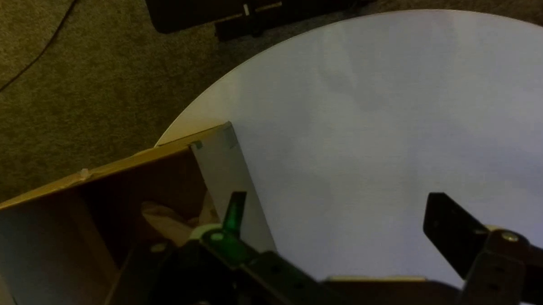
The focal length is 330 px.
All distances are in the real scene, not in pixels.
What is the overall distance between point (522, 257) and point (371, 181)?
24.25 inches

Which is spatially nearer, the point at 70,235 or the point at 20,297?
the point at 20,297

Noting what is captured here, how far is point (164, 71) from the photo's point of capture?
1.472 m

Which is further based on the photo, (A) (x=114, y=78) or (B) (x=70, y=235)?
(A) (x=114, y=78)

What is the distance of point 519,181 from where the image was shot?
2.217 feet

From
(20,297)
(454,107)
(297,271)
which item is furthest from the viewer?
(454,107)

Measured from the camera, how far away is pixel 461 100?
0.645 m

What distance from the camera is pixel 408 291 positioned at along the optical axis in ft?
0.298

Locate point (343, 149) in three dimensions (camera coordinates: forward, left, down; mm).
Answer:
(691, -149, -7)

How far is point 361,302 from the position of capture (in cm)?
8.6

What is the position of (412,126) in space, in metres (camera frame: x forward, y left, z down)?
(0.666, -0.284, -0.053)

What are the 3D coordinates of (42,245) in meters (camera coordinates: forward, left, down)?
(0.602, 0.413, 0.168)

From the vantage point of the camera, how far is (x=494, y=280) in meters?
0.086

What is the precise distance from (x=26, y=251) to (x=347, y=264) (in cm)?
62.8

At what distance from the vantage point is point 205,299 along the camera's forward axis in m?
0.115

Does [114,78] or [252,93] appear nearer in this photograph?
[252,93]

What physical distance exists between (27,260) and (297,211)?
506 millimetres

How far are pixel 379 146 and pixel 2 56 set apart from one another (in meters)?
1.704

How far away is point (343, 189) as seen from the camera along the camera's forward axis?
0.713 meters

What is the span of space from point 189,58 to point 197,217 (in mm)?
948

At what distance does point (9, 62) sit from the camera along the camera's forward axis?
1.516 meters

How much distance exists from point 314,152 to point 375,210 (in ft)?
0.610

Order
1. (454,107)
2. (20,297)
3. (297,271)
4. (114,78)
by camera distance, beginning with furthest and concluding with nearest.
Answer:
(114,78)
(454,107)
(20,297)
(297,271)
